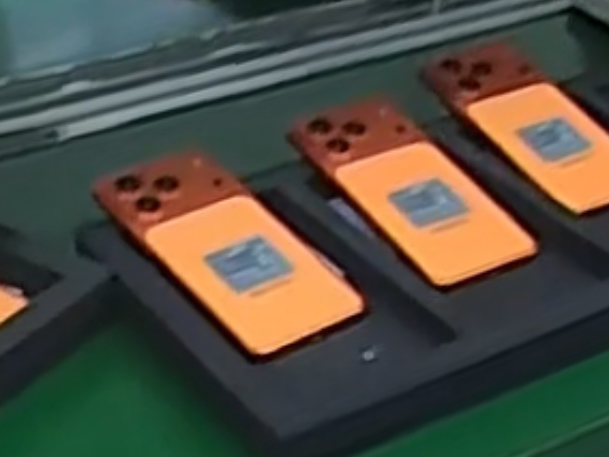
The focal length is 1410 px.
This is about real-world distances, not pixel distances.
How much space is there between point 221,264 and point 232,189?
0.061 meters

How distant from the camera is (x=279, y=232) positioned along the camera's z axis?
766mm

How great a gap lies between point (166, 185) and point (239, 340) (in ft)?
0.382

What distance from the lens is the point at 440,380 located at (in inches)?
26.30

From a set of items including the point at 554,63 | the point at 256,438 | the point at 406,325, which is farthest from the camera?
the point at 554,63

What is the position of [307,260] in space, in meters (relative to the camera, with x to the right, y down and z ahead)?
(0.002, 0.017, 0.751)

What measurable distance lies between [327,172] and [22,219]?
6.74 inches

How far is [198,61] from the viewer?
38.46 inches

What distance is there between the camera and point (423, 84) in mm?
892

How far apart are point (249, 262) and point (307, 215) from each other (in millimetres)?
53

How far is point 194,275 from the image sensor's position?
735mm

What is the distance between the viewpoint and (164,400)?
65.3 centimetres

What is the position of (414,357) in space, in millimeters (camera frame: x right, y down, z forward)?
(54, 63, 688)

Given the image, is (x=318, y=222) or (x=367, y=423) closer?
(x=367, y=423)

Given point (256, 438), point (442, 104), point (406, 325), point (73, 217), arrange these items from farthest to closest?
point (442, 104), point (73, 217), point (406, 325), point (256, 438)

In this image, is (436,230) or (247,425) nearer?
(247,425)

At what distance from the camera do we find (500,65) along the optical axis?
88.2cm

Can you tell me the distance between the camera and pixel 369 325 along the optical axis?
0.717 metres

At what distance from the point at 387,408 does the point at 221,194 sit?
0.607 feet

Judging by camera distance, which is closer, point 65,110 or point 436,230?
point 436,230

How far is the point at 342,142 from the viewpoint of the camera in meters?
0.828

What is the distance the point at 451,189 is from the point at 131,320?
213 millimetres

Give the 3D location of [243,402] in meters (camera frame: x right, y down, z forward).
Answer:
(-0.028, 0.080, 0.644)
